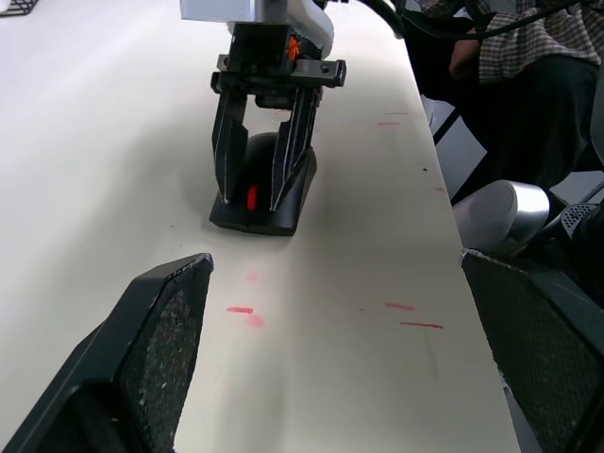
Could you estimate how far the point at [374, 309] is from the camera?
It's about 19.7 centimetres away.
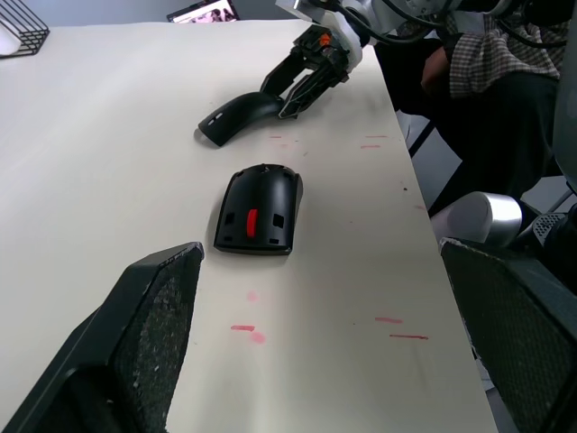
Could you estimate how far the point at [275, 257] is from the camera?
It's about 25.0 centimetres away.
